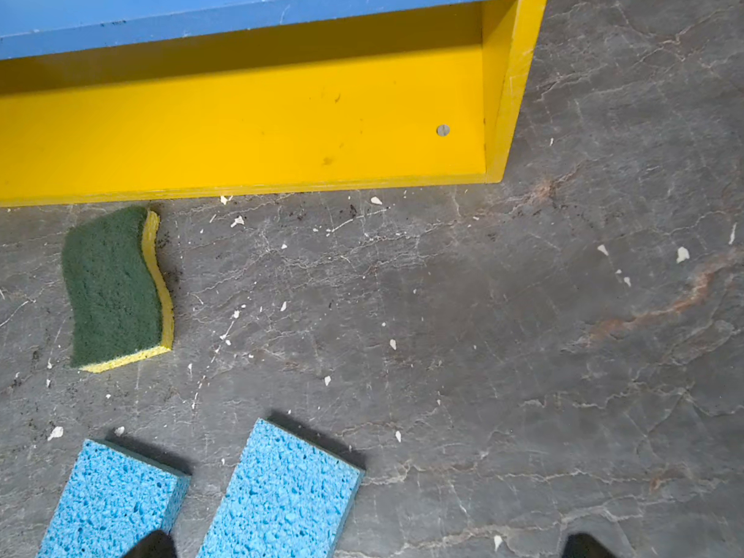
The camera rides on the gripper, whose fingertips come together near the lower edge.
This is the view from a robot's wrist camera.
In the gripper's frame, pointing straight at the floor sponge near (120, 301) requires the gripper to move down.
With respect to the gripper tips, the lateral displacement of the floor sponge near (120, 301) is 18.6 cm to the left.
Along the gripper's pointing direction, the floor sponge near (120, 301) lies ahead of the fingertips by 20.7 cm.
